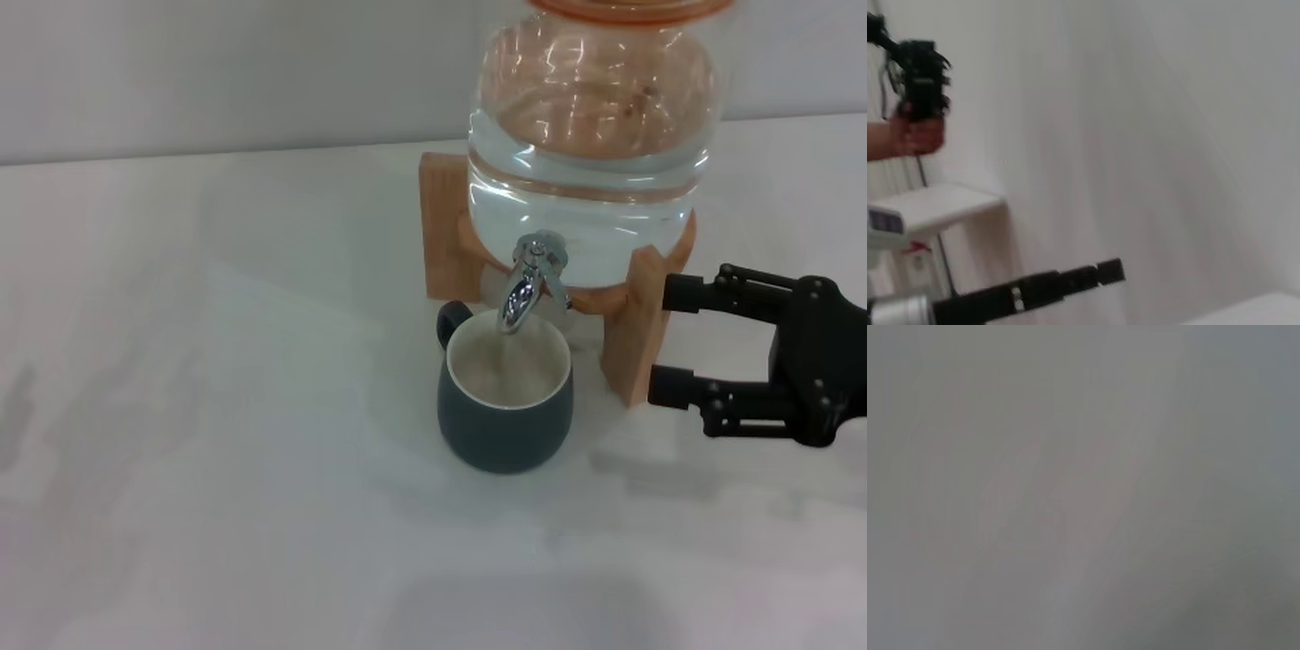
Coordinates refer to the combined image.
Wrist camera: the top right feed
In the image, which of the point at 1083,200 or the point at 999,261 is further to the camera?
the point at 999,261

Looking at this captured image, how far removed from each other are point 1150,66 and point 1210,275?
1.067ft

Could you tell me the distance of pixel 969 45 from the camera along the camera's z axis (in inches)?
79.17

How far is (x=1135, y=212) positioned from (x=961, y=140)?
1157mm

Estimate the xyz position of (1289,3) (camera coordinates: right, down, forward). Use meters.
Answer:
(0.223, -0.173, 0.790)

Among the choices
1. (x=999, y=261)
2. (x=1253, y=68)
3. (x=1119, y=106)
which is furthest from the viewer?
(x=999, y=261)

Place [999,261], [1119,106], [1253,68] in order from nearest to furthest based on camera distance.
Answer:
[1253,68] < [1119,106] < [999,261]

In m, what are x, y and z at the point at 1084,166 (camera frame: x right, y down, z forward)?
(0.002, 0.009, 1.473)

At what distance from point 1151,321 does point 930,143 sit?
51.0 centimetres

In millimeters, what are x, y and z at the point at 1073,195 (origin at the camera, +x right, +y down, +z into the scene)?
(-20, 68, 1565)

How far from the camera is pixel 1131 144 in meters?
1.25

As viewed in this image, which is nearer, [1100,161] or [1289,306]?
[1289,306]

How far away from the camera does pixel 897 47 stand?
1.16 metres

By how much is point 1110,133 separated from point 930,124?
316 millimetres

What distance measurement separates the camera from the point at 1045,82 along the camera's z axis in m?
1.56

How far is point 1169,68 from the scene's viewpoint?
3.495ft

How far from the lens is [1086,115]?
1.40 meters

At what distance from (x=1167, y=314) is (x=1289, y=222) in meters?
0.44

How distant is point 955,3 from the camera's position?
202.7 centimetres

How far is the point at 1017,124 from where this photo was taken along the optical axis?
5.891ft

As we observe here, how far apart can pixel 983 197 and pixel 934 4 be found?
0.59 metres

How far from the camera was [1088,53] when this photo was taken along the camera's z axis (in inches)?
51.83

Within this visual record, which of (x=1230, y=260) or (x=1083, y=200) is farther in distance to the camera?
(x=1083, y=200)
